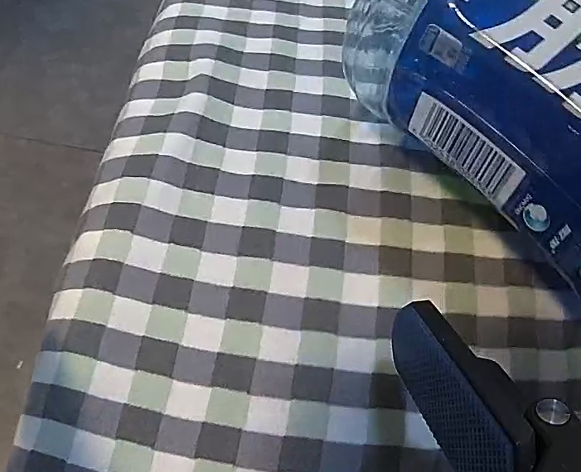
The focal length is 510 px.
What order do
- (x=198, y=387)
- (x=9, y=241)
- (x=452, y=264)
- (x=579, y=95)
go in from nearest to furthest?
(x=579, y=95) < (x=198, y=387) < (x=452, y=264) < (x=9, y=241)

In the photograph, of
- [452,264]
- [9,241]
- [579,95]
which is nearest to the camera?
[579,95]

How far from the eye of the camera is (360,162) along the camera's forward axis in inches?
6.38

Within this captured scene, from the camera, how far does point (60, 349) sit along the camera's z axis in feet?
0.41

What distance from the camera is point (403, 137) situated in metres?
0.17

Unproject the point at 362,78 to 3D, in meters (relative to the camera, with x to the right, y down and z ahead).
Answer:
(0.023, -0.046, 0.146)

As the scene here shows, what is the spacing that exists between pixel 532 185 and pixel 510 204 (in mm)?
10

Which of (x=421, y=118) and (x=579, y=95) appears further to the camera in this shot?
(x=421, y=118)

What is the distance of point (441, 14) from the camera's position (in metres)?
0.11

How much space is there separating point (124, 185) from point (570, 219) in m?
0.13

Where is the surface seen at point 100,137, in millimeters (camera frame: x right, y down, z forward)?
(-320, -166, 811)

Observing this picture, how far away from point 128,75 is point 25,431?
34.85 inches

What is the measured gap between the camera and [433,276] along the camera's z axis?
0.473 feet

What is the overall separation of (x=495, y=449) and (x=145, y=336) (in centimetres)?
9.1

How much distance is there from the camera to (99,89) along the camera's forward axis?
866 millimetres

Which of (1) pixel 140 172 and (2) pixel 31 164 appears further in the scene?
(2) pixel 31 164

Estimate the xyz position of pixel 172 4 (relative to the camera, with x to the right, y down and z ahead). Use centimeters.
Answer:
(-4.8, -9.9, 19.9)

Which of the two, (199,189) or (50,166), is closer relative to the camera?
(199,189)

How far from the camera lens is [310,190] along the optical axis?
0.510 feet

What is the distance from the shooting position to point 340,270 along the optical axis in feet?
0.47

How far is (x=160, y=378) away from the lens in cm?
12.5

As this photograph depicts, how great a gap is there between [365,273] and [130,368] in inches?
2.69

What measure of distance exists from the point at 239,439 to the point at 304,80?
0.12m
